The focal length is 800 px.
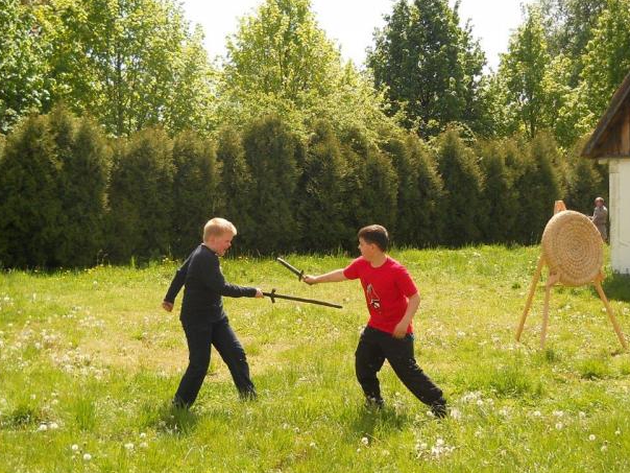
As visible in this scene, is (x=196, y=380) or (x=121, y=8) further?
(x=121, y=8)

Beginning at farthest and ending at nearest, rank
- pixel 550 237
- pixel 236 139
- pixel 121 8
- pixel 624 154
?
pixel 121 8
pixel 236 139
pixel 624 154
pixel 550 237

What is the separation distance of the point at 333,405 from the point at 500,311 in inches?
296

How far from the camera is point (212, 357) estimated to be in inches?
421

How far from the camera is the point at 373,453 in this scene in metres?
6.59

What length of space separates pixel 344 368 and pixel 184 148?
46.8ft

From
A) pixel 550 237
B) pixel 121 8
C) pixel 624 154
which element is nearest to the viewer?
pixel 550 237

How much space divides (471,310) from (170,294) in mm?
7817

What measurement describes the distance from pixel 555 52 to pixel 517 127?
20.0 meters

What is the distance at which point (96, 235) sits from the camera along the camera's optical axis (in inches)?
810

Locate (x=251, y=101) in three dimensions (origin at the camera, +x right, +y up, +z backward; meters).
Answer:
(-2.50, 5.31, -31.78)

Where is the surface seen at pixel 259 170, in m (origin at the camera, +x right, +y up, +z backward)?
(-1.67, 1.96, -23.93)

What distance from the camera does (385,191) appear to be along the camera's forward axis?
25784 mm

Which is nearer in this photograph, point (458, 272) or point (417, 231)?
point (458, 272)

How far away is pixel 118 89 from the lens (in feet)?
104

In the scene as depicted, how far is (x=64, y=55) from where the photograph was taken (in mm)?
30031

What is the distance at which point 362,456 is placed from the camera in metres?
6.53

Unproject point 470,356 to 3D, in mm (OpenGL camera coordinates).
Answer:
(2071, -1594, -10603)

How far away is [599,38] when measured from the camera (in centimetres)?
4152

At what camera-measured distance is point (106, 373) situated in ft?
31.1

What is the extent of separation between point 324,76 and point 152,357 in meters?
24.2

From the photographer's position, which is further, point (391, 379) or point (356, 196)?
point (356, 196)

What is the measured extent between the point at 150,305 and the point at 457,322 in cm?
595
